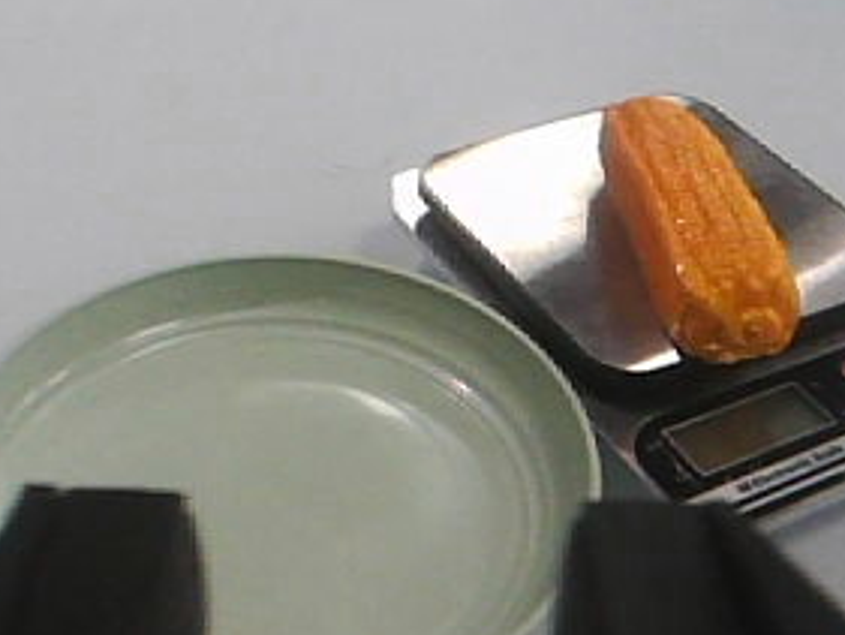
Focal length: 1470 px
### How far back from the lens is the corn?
0.458 metres.

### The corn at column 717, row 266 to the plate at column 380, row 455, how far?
0.124 metres.

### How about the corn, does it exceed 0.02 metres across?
Yes.

